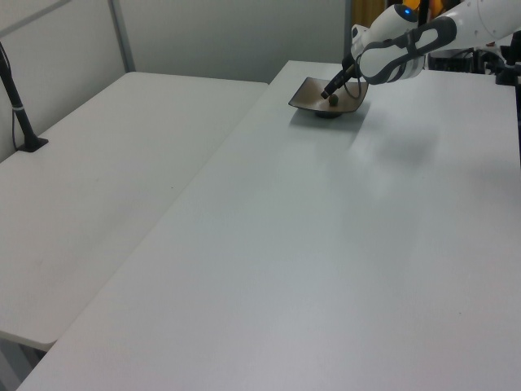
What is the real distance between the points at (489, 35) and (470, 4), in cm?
7.7
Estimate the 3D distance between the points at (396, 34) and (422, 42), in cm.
15.6
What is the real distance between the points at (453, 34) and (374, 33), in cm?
25.0
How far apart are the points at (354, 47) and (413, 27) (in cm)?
17.1
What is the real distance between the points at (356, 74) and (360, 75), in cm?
1.2
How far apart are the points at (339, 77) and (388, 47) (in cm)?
26.0
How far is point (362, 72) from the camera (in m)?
1.235
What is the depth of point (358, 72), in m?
1.389
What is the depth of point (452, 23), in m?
1.066
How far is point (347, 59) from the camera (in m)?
1.389
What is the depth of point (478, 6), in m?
1.037
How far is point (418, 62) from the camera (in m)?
1.251
